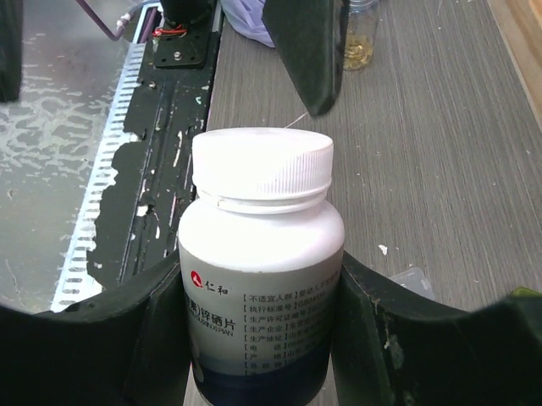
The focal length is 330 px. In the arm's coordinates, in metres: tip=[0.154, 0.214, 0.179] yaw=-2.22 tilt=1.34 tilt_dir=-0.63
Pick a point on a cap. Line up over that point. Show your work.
Cap: at (260, 162)
Where the gripper would land: (261, 246)
Gap right in the image ≈ 0.005 m
Gap up in the image ≈ -0.004 m
Image right, in the arm's axes = (cos(yaw), sin(yaw)) = (cos(-2.22), sin(-2.22)) = (-0.605, -0.797)
Image up, in the arm's axes = (-sin(yaw), cos(yaw)) = (0.797, -0.605)
Move = gap right · image right + gap up · image up = 0.005 · (-0.605, -0.797) + (-0.004) · (0.797, -0.605) = (-0.006, -0.002) m
Goal = tip + move = (0.154, 0.214) + (-0.006, -0.002) = (0.148, 0.212) m
Distance to move = √((-0.006)² + (-0.002)²) = 0.006 m
Lined up before the move (within 0.02 m)? 0.006 < 0.02, so yes
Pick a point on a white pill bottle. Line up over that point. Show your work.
White pill bottle: at (262, 233)
Where the gripper would land: (261, 246)
Gap right in the image ≈ 0.005 m
Gap up in the image ≈ -0.018 m (as if seen from straight overhead; perspective puts the point's pixel above the landing spot)
Image right, in the arm's axes = (cos(yaw), sin(yaw)) = (cos(-2.22), sin(-2.22)) = (-0.605, -0.797)
Image up, in the arm's axes = (-sin(yaw), cos(yaw)) = (0.797, -0.605)
Move = gap right · image right + gap up · image up = 0.005 · (-0.605, -0.797) + (-0.018) · (0.797, -0.605) = (-0.017, 0.007) m
Goal = tip + move = (0.154, 0.214) + (-0.017, 0.007) = (0.137, 0.221) m
Distance to move = √((-0.017)² + 0.007²) = 0.018 m
Lined up before the move (within 0.02 m)? 0.018 < 0.02, so yes
